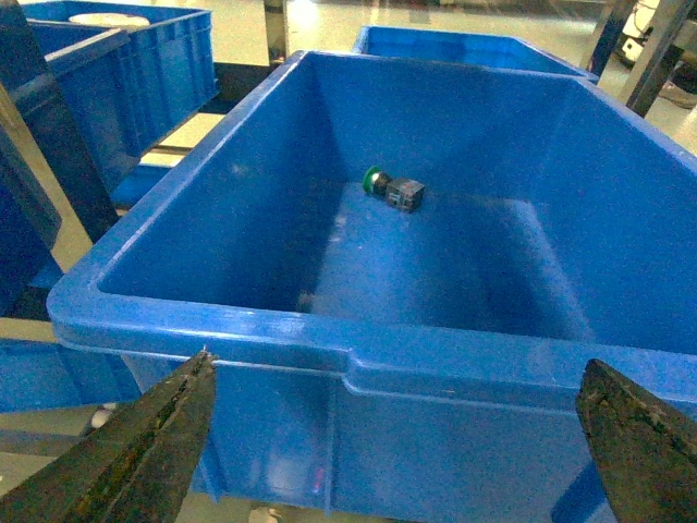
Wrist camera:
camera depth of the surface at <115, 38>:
52 centimetres
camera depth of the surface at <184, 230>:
24 centimetres
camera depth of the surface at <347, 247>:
50 centimetres
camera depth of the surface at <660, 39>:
78 centimetres
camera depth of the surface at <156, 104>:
70 centimetres
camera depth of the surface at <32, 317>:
39 centimetres
